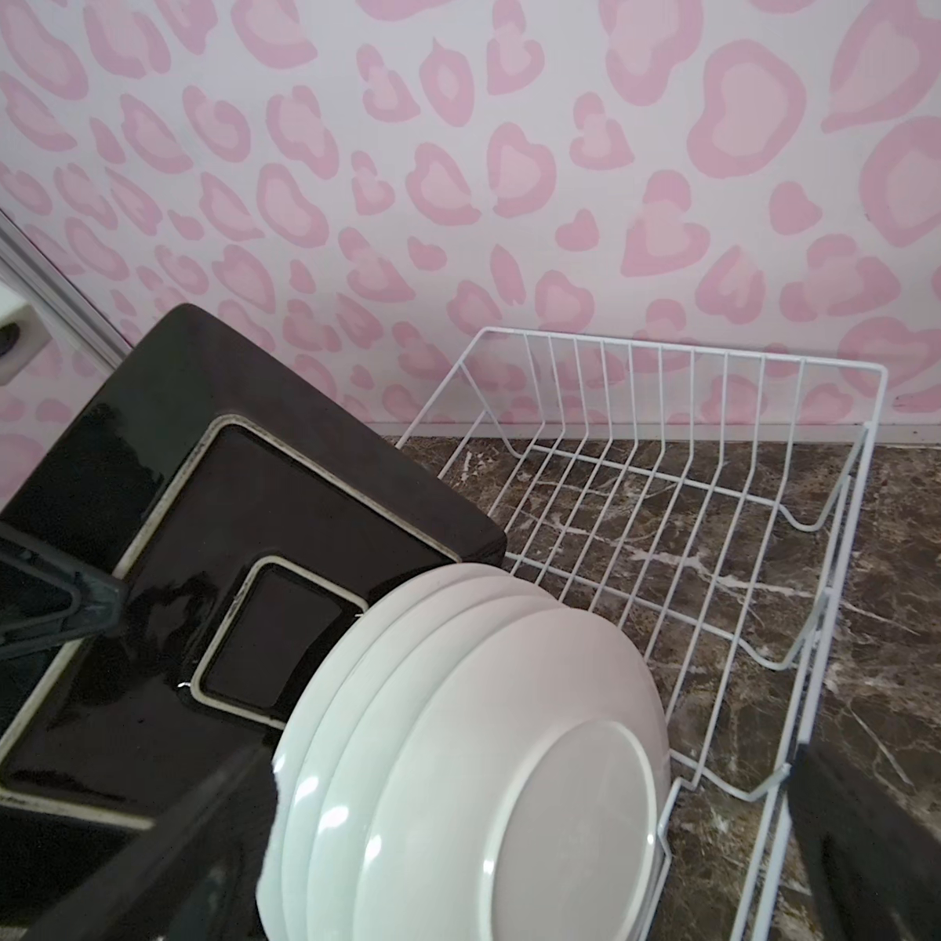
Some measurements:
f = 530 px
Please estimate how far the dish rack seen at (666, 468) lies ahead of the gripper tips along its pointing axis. 37.8 cm
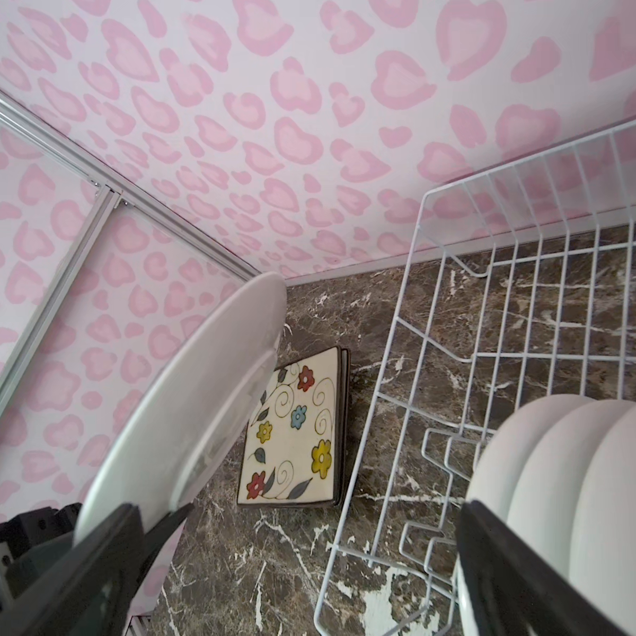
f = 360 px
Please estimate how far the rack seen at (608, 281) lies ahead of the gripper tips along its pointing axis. 27.9 cm
